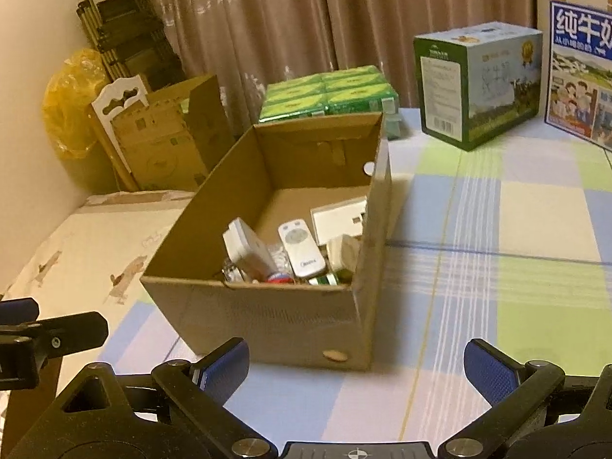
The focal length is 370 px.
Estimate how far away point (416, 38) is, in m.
0.568
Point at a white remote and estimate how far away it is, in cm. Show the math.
Position in the image: (307, 262)
Opposite edges: (287, 254), (315, 243)
Apparent size = sqrt((315 - 287)^2 + (254 - 243)^2) = 30 px
Physical size ≈ 4.0 cm
Depth = focal length * physical size / apparent size = 370 * 4.0 / 30 = 49.3 cm
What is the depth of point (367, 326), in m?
0.338
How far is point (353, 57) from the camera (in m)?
1.440
